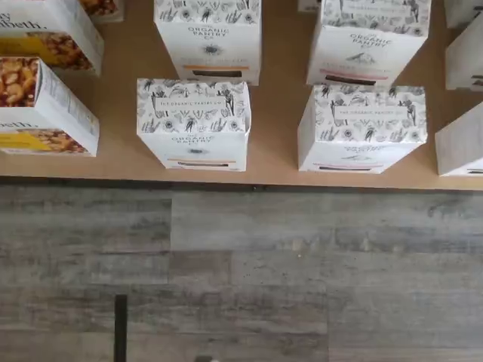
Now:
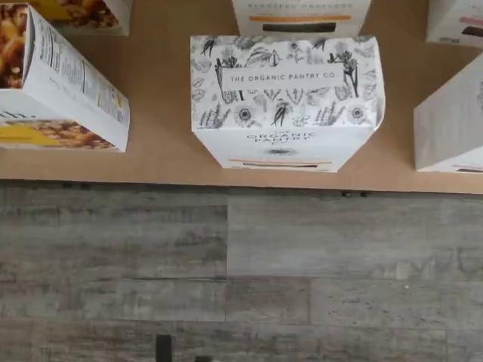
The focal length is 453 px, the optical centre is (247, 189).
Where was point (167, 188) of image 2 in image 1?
[127, 186]
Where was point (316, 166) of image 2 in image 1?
[227, 165]
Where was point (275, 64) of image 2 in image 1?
[186, 96]
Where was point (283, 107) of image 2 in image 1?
[191, 121]
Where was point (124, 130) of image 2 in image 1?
[95, 141]
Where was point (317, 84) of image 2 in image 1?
[210, 108]
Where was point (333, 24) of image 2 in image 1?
[240, 72]
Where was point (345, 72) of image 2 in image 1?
[226, 101]
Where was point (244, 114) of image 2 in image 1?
[168, 124]
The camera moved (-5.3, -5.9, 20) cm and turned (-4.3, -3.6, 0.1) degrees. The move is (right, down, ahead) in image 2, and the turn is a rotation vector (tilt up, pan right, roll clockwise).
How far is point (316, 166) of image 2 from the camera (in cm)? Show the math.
In image 1: (227, 165)
Lens distortion: small
Corrected for the turn = (227, 165) rotated by (4.3, 3.6, -0.1) degrees = (255, 131)
Shift in x = 255 - 316 = -61 px
Pixels from centre = 255 - 247 = 8 px
Depth = (focal length * move right - pixels from centre * move ahead) / shift = (453 * (-5.3) - 8 * 20) / (-61) = (-2400.9 - 160) / (-61) = -2560.9 / (-61) = 42.0 cm
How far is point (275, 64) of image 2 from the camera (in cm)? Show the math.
In image 1: (186, 96)
Lens distortion: small
Corrected for the turn = (186, 96) rotated by (4.3, 3.6, -0.1) degrees = (214, 61)
Shift in x = 214 - 275 = -61 px
Pixels from centre = 214 - 247 = -33 px
Depth = (focal length * move right - pixels from centre * move ahead) / shift = (453 * (-5.3) - (-33) * 20) / (-61) = (-2400.9 - (-660)) / (-61) = -1740.9 / (-61) = 28.5 cm
